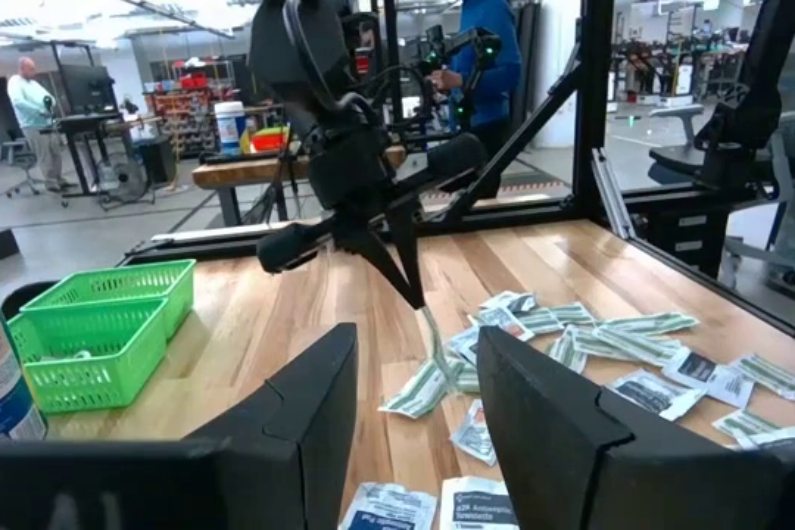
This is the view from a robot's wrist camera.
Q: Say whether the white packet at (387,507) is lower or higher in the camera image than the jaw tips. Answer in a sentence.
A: The white packet at (387,507) is lower in the camera image.
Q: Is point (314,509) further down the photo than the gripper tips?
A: Yes.
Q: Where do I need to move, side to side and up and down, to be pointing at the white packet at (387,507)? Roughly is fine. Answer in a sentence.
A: I'd say 0 inches to the left and 7 inches down.
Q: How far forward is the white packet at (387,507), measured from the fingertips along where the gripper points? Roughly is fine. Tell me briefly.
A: Something like 5 inches.
